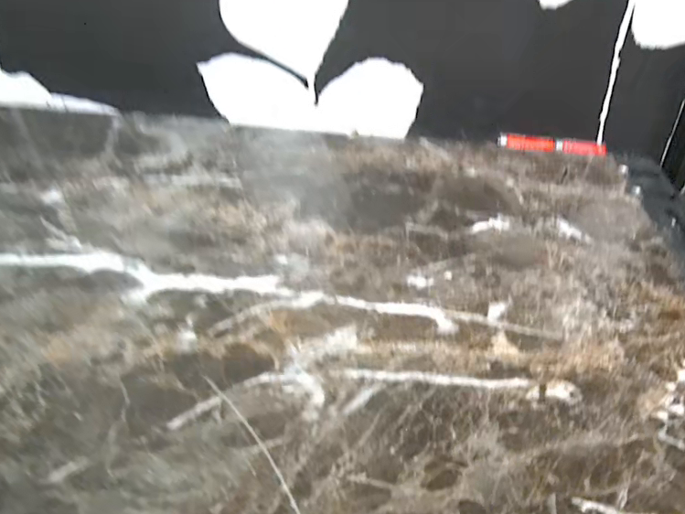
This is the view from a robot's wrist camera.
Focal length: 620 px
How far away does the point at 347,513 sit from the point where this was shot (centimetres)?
22.0
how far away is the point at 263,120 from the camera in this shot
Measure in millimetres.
476
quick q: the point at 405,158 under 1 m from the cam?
Yes
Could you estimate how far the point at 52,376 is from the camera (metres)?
0.272
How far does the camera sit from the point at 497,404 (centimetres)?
25.9
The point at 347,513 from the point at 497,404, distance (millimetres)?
80
